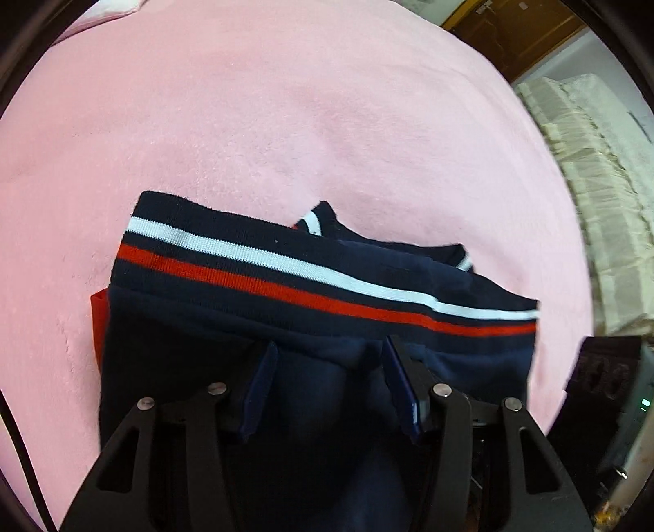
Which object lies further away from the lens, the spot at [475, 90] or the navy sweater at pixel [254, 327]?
the spot at [475, 90]

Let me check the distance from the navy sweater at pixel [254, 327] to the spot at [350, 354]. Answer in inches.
approximately 1.9 inches

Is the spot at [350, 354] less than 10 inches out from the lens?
yes

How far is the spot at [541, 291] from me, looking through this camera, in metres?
approximately 0.218 metres

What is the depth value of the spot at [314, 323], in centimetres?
approximately 12.0 centimetres

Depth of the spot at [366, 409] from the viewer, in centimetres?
approximately 12.1 centimetres

